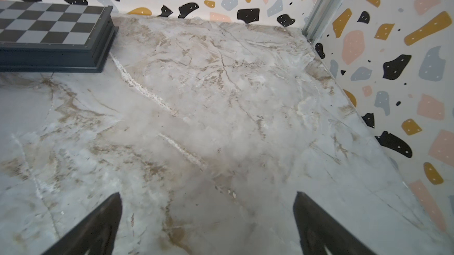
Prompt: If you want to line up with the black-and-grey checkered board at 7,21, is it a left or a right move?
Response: left

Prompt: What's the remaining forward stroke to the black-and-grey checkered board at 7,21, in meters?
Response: 0.218 meters

